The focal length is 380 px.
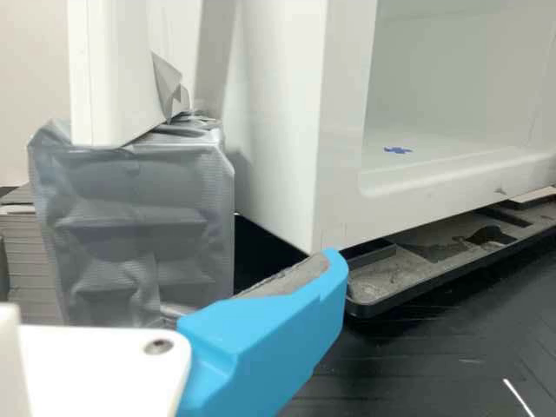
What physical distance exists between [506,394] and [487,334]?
4.6 cm

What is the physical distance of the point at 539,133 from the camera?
0.376 meters

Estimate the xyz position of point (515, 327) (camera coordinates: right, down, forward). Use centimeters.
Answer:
(14.8, 7.5, 24.3)

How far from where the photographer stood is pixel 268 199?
24.9cm

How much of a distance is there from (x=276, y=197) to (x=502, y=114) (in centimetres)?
29.4

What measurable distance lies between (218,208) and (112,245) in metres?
0.059

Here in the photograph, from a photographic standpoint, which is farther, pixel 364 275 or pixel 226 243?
pixel 364 275

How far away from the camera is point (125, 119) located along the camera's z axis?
6.83 inches

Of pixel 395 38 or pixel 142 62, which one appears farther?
pixel 395 38

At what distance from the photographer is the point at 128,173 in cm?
18.7

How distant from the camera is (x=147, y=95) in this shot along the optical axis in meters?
0.196

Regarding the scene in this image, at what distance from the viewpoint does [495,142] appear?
1.317 ft

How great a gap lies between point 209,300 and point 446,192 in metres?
0.188

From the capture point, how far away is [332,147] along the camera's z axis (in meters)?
0.208

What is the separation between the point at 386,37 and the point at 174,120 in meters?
0.383

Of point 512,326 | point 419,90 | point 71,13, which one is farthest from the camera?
point 419,90

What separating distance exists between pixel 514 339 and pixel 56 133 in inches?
10.83

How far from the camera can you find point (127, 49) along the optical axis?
6.92 inches

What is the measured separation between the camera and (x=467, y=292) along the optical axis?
0.275 m

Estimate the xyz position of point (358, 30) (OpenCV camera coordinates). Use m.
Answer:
(0.038, -0.089, 0.191)

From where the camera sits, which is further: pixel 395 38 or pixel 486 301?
pixel 395 38

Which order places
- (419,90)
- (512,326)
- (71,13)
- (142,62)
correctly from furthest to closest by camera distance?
(419,90) > (512,326) > (142,62) > (71,13)

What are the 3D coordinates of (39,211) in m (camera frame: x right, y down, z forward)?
(-0.119, 0.002, 0.189)
